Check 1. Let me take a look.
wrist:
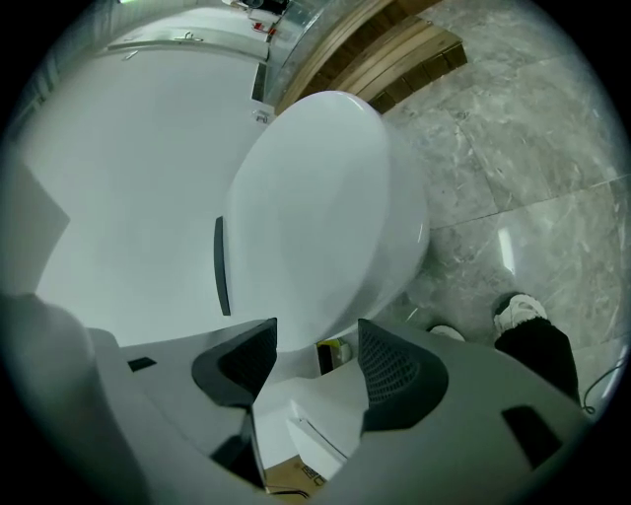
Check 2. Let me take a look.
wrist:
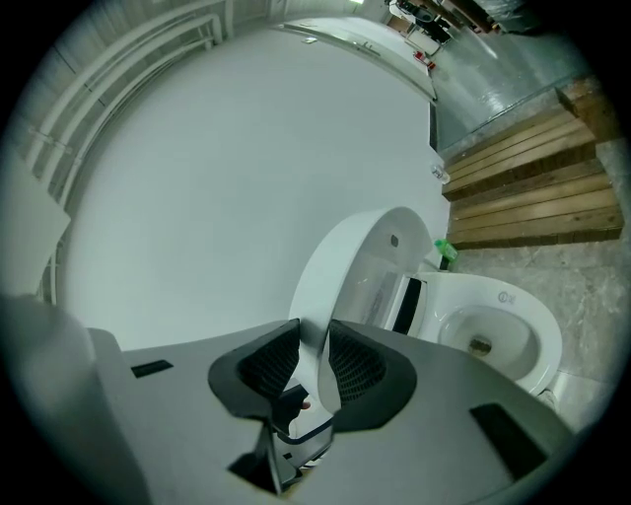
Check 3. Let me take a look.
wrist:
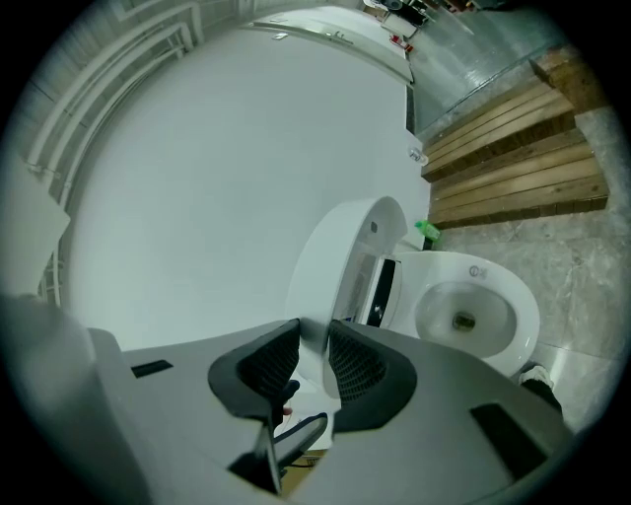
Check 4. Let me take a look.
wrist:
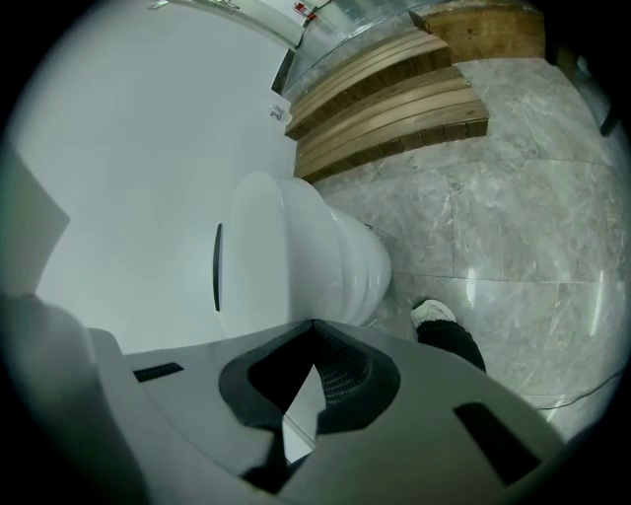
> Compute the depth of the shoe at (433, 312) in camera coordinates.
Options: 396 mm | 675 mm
396 mm
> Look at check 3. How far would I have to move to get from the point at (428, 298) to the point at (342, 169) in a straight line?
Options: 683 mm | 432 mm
683 mm
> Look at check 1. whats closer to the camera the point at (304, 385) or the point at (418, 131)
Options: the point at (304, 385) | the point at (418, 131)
the point at (418, 131)
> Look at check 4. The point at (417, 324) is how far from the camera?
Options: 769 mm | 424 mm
424 mm
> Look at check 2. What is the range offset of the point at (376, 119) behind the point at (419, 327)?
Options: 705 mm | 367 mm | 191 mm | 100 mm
367 mm
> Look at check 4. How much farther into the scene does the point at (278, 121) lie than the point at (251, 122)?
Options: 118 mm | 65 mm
118 mm
